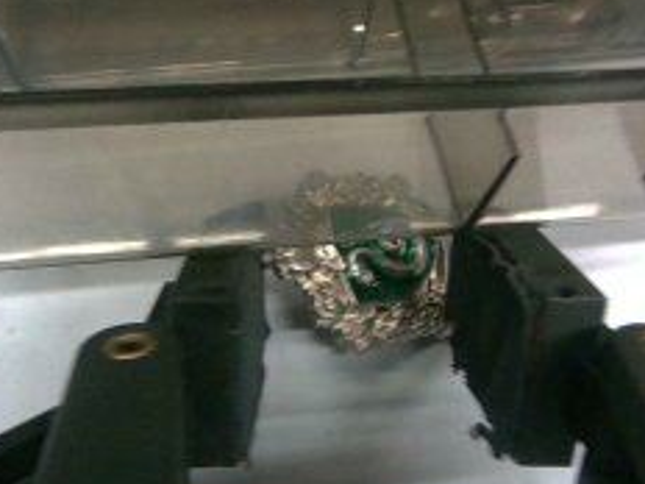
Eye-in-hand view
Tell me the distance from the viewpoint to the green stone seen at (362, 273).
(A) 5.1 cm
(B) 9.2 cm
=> (B) 9.2 cm
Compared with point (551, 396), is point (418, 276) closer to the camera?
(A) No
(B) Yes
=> (A) No
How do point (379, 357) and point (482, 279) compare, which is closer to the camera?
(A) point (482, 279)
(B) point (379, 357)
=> (A) point (482, 279)
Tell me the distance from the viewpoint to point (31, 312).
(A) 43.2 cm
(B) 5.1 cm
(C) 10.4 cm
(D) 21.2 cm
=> (C) 10.4 cm
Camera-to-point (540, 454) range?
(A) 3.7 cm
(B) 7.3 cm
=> (B) 7.3 cm
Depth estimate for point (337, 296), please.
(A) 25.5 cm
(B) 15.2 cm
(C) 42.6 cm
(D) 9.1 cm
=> (D) 9.1 cm
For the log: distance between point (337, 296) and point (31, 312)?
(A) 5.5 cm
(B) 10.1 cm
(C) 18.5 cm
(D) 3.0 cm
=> (A) 5.5 cm
